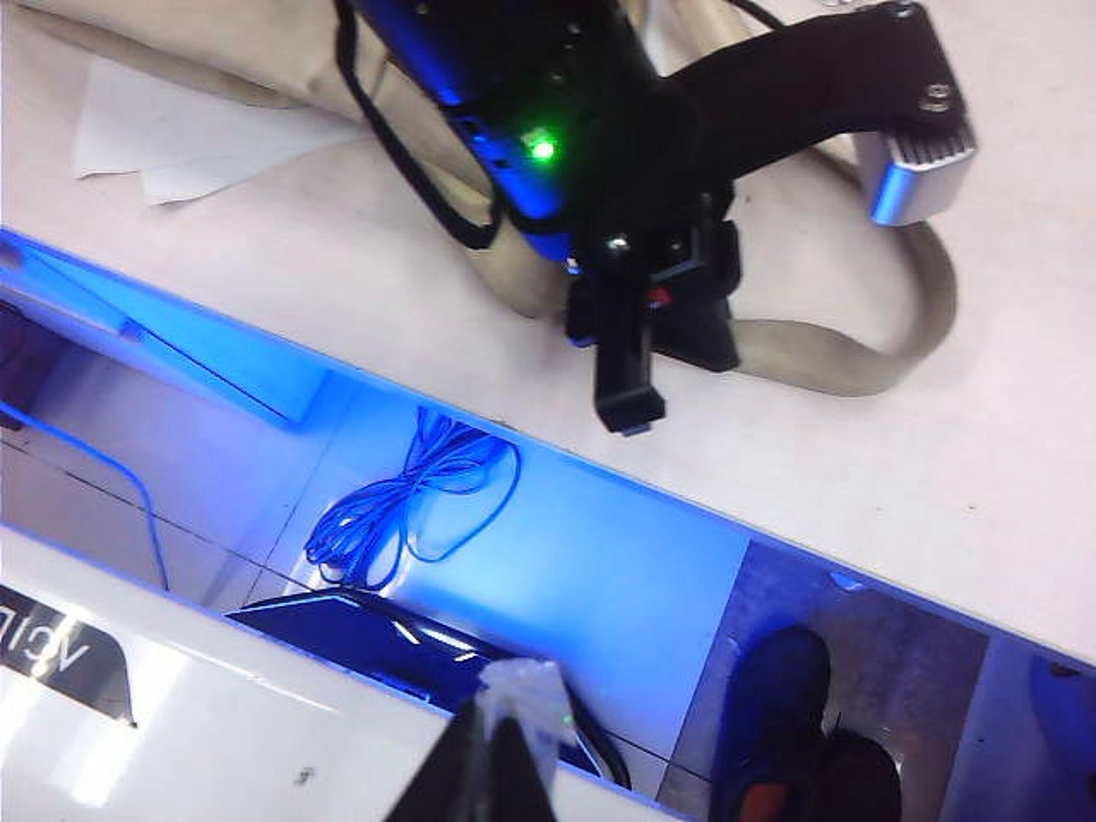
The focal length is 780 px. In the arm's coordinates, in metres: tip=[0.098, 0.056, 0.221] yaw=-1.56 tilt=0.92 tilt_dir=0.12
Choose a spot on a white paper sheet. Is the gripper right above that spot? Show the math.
White paper sheet: pixel (192, 141)
Going straight down, the gripper lands at: (655, 705)
Error right in the picture ~ -0.208 m
Error up in the picture ~ 0.259 m
Picture right, in the arm's axes = (cos(yaw), sin(yaw)) = (cos(-1.56), sin(-1.56)) = (0.011, -1.000)
Picture up, in the arm's axes = (-sin(yaw), cos(yaw)) = (1.000, 0.011)
Move = error right * picture right + error up * picture up = -0.208 * (0.011, -1.000) + 0.259 * (1.000, 0.011) = (0.257, 0.211) m
Goal = tip + move = (0.098, 0.056) + (0.257, 0.211) = (0.355, 0.267) m
Length of the move = sqrt(0.257**2 + 0.211**2) = 0.333 m
Lined up (within 0.02 m)? 0.333 >= 0.02, so no
